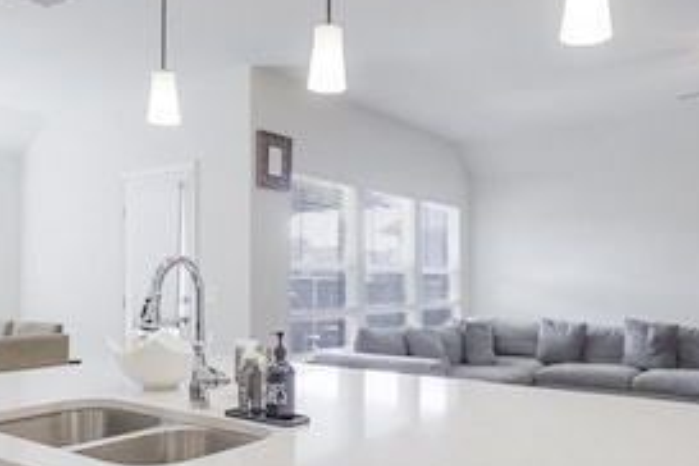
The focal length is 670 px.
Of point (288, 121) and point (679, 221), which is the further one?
point (679, 221)

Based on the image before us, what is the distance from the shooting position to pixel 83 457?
1405mm

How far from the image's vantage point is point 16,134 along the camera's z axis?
6.14 metres

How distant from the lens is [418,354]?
18.1 ft

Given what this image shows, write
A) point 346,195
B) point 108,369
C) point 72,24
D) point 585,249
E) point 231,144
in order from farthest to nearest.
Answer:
point 585,249
point 346,195
point 231,144
point 72,24
point 108,369

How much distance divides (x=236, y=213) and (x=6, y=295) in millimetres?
3016

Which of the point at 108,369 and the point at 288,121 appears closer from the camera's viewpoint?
the point at 108,369

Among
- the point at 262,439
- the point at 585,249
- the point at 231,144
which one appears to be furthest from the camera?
the point at 585,249

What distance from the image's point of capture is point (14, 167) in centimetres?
642

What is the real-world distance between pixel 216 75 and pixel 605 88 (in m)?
2.88

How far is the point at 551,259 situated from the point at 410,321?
1669 mm

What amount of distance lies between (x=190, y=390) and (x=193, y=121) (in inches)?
132

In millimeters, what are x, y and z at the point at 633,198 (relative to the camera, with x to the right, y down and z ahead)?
(2771, -318, 6610)

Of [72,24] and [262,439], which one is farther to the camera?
[72,24]

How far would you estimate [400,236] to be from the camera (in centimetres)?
646

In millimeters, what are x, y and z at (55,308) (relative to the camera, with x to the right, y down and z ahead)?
(-2624, 689, 5978)

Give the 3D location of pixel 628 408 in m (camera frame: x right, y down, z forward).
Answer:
(0.79, 0.50, 1.90)

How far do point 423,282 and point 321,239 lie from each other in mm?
1737

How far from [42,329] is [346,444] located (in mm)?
4011

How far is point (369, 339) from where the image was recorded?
5329 mm

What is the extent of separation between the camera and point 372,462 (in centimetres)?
135

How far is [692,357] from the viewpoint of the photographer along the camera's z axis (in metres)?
5.76

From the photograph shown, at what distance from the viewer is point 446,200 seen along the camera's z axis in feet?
23.0
